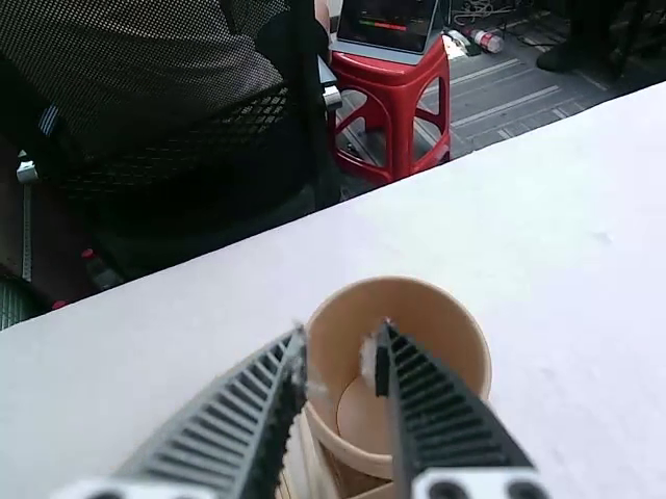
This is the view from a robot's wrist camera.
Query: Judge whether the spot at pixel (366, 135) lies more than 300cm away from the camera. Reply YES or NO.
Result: NO
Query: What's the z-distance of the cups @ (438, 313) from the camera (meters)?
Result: 0.223m
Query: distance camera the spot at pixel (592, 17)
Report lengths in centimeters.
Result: 190.5cm
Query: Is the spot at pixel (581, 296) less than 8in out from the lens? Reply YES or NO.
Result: NO
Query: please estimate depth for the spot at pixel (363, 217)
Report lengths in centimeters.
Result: 48.7cm
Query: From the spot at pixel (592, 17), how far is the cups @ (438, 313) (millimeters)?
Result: 2188mm
